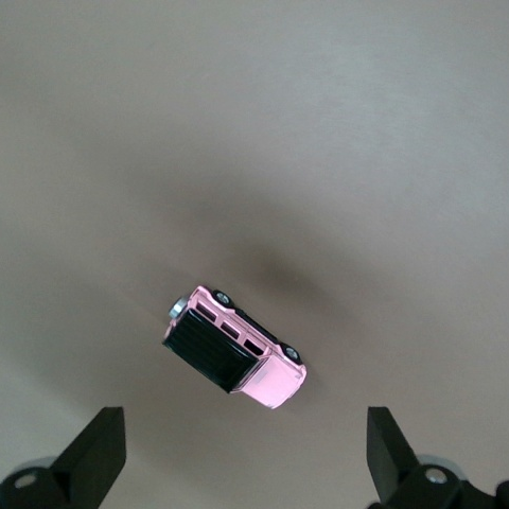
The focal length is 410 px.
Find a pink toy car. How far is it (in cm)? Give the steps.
Position in the image: (211, 333)
Edges: (175, 304), (292, 394)
Size in the image = √((292 - 175)² + (394 - 304)²) = 148 px
Physical size ≈ 12.8 cm
Depth = focal length × physical size / size in the image = 410 × 12.8 / 148 = 35.5 cm
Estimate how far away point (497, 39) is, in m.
0.30
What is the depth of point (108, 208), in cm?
36.4
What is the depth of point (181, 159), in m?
0.35
